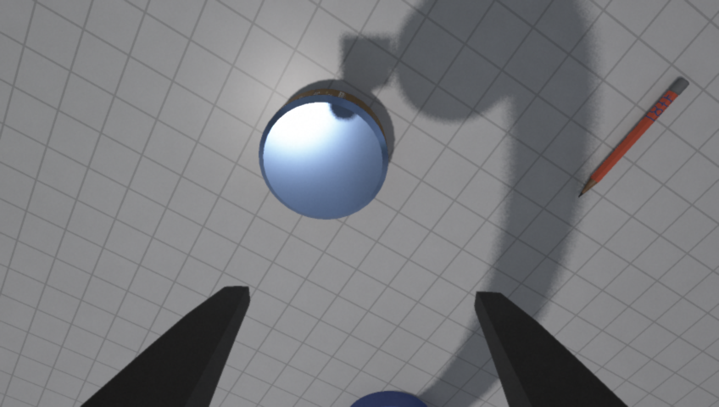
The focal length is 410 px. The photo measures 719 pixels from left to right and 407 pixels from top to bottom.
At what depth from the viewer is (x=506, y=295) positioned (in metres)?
0.346

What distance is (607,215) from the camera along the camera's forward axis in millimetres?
315

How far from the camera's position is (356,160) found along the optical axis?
26.3 cm

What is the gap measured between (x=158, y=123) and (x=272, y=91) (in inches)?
3.40

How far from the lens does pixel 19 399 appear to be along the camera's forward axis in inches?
15.92

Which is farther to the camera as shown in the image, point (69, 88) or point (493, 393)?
point (493, 393)

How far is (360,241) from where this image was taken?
32.7 centimetres

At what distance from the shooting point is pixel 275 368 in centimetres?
38.3

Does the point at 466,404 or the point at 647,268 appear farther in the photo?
the point at 466,404

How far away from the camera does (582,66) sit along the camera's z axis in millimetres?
271

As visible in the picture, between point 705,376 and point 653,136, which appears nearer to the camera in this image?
point 653,136

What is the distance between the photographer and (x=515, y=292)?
1.130 ft

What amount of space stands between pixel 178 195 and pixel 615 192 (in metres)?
0.331

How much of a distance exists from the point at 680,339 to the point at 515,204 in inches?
8.28

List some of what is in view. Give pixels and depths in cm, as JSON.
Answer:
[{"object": "pencil", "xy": [637, 133], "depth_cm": 28.2}, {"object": "can", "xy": [324, 154], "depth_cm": 26.2}]

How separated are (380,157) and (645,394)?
35.8 cm

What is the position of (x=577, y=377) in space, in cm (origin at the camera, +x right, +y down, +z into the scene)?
(4.9, 3.9, 9.2)

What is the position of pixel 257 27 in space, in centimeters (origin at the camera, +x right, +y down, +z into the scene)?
(-6.6, -11.4, 26.4)
